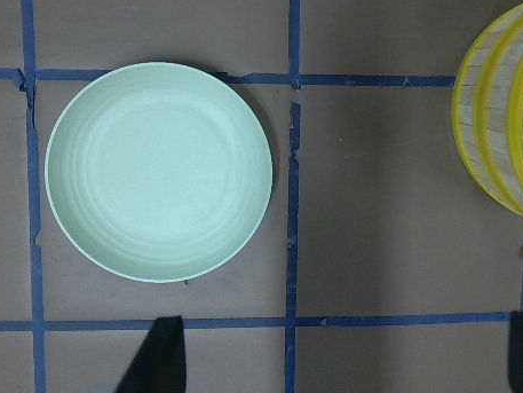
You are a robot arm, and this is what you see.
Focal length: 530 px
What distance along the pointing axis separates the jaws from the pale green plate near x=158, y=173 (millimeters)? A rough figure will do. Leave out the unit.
340
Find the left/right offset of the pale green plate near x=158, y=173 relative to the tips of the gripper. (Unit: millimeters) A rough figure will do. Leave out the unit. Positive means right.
-150
